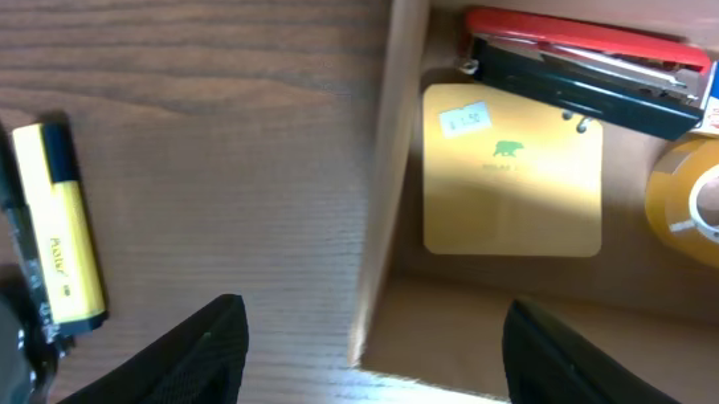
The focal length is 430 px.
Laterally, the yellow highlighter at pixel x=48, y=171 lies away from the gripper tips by 0.17 meters left.
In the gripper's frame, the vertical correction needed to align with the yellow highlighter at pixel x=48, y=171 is 0.03 meters down.
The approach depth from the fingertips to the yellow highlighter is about 0.13 meters.
